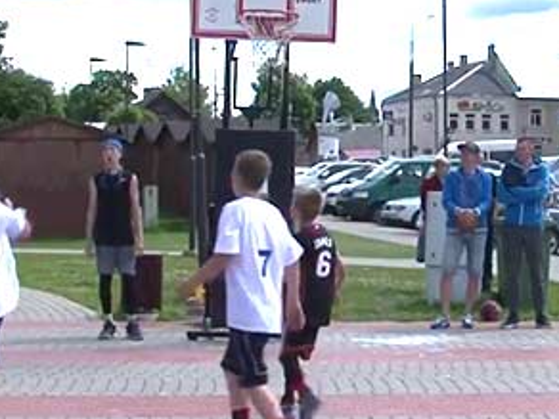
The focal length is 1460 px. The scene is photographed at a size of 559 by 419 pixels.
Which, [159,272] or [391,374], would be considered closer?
[391,374]

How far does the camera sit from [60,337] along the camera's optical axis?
13.6 metres

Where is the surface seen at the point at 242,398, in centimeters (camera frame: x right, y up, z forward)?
(-20, -101, 778)

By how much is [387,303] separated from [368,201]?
2680 cm

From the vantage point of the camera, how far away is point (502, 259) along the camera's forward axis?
1498 cm

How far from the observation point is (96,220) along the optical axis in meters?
13.0

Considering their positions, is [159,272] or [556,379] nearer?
[556,379]

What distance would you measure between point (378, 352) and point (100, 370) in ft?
8.45

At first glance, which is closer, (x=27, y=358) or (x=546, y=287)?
(x=27, y=358)

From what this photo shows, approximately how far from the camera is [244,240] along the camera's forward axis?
755 cm

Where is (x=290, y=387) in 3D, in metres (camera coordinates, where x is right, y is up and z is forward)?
(0.06, -1.07, 8.78)

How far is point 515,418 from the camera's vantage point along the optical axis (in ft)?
31.1

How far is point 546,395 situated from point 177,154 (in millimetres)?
30793

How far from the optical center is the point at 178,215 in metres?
40.3

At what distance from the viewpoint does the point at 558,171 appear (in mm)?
60155

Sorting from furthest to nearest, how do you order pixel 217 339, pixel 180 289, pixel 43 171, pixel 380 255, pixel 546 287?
pixel 43 171, pixel 380 255, pixel 546 287, pixel 217 339, pixel 180 289

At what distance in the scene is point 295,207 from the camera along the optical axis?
8847 millimetres

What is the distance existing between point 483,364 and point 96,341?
3591 mm

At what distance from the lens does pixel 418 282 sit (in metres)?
19.8

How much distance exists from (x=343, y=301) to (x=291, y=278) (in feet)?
29.9

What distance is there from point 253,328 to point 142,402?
8.49 ft

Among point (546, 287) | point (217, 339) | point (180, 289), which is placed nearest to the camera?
point (180, 289)

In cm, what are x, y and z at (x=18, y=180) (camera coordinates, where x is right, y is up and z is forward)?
(-582, 64, 3260)
